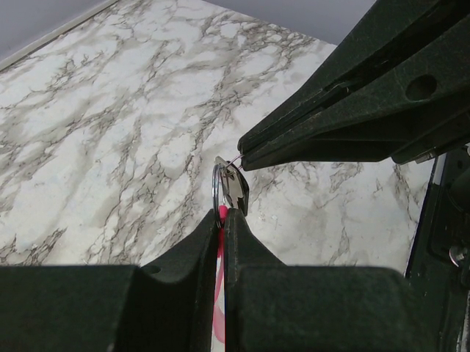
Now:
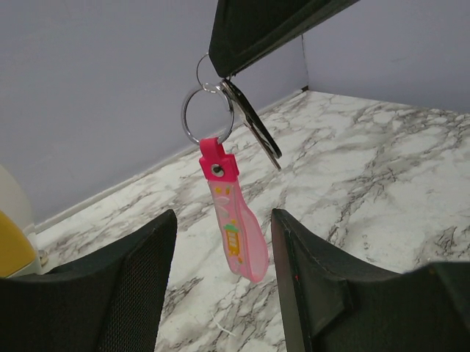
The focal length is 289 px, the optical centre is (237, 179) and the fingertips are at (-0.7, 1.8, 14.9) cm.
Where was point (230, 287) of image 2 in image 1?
[98, 232]
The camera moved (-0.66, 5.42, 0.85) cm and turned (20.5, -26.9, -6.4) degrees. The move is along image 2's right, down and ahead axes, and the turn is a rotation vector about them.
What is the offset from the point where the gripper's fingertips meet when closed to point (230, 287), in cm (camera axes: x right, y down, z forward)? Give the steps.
Same point in image 1: (98, 232)
Lens distortion: small
Without the rotation = (98, 232) rotated by (-20.5, 26.9, 6.4) degrees = (226, 330)
Shift in y = 330 − 287 = 43 px
Pixels from centre = 330 − 179 = 151 px
Depth = (focal length × move down − pixels from centre × move ahead) / shift = (289 × 5.42 − 151 × 0.85) / 43 = (1566.38 − 128.35) / 43 = 1438.03 / 43 = 33.4 cm
Right of the camera = (x − centre x) × depth / focal length = (230 − 237) × 33.4 / 289 = -0.8 cm
Down from the camera = (y − centre y) × depth / focal length = (287 − 179) × 33.4 / 289 = 12.5 cm
From the fingertips = (right, down, depth) − fingertips = (-0.8, 12.5, 33.4) − (-0.7, 1.8, 14.9) = (-0.1, 10.7, 18.5) cm
Between the fingers? no
